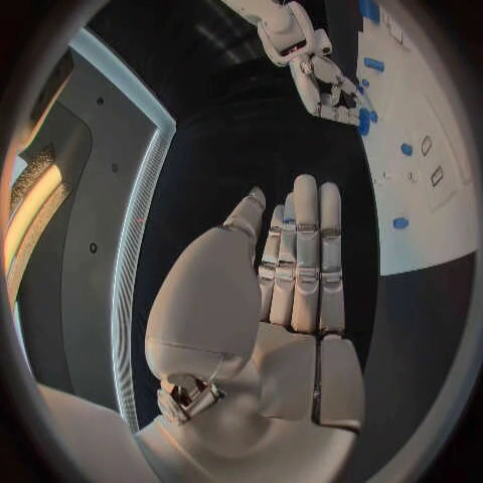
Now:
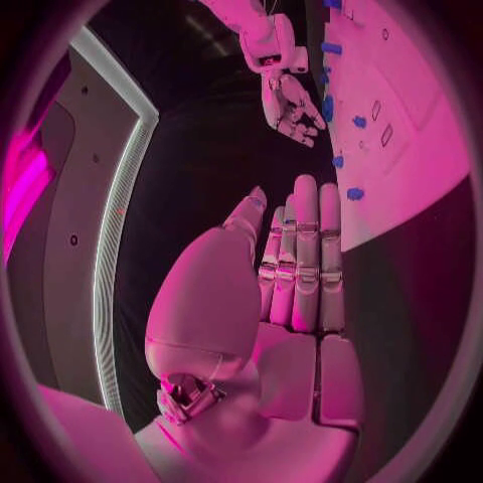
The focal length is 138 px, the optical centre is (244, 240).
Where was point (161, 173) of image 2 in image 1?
[181, 183]
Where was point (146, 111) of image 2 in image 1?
[163, 121]
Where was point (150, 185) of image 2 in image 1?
[170, 195]
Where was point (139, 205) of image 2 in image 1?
[159, 215]
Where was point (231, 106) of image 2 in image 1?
[250, 114]
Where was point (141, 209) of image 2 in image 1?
[161, 219]
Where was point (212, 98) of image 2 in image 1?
[230, 106]
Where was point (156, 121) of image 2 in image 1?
[173, 131]
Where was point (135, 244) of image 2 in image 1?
[155, 253]
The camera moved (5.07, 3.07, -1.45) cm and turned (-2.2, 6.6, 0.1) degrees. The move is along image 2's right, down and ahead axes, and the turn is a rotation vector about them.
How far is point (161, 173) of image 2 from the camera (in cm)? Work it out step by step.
Same point in image 1: (181, 183)
Lens distortion: too large to triangulate
Depth ≈ 108.6 cm
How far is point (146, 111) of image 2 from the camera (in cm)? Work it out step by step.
Same point in image 1: (163, 121)
Lens distortion: too large to triangulate
Depth ≈ 117.5 cm
